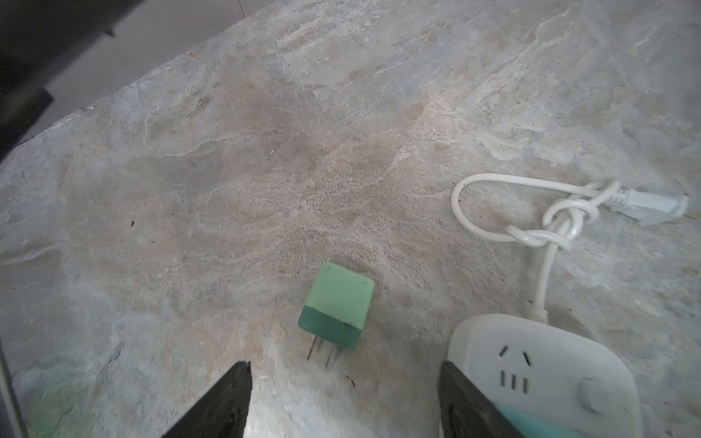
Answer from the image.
(1) Which horizontal direction in the image must a gripper holding the plug go to deliver it to the white socket block at pixel <539, 371>, left or right?
Solution: Right
(2) After the white socket block at pixel <539, 371> and the plug trade places, the white socket block at pixel <539, 371> ends up on which side of where it started in the image, left or right?
Solution: Left
(3) Reading the picture downward from its upper edge, which comes last, the white socket block at pixel <539, 371> or the plug?
Solution: The white socket block
(4) Starting a slow downward pan at the top of the picture, which would a viewer see before the other: the white socket block at pixel <539, 371> or the plug?
Solution: The plug
